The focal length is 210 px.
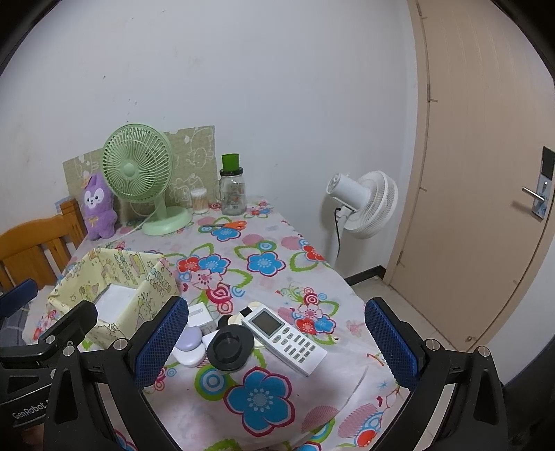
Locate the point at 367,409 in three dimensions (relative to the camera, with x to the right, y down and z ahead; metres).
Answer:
(0.113, 0.212, 0.182)

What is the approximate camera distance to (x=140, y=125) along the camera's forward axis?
0.377m

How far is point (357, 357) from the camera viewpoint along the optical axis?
0.251 meters

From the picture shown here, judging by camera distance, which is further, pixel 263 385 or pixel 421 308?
pixel 421 308

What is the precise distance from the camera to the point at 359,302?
34.5 centimetres

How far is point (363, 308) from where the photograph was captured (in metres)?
0.332

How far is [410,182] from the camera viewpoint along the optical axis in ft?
3.379

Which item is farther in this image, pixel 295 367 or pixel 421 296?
pixel 421 296

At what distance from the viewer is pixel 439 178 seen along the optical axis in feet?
2.756

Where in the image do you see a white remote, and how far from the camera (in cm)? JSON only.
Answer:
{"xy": [284, 336], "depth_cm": 26.5}

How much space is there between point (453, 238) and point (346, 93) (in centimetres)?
88.2

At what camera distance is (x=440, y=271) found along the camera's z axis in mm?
934

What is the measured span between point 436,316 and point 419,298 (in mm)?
181

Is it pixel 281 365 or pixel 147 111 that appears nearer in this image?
pixel 281 365

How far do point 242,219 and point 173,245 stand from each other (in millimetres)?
216

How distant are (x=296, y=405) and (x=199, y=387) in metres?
0.124

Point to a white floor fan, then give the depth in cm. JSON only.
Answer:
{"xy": [360, 204], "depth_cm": 76.2}

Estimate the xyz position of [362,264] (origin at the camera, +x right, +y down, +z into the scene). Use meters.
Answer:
(0.568, 0.174, 1.314)

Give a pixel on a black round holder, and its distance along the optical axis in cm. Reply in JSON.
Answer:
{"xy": [229, 350], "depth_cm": 24.0}

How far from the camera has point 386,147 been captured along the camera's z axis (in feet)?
2.983
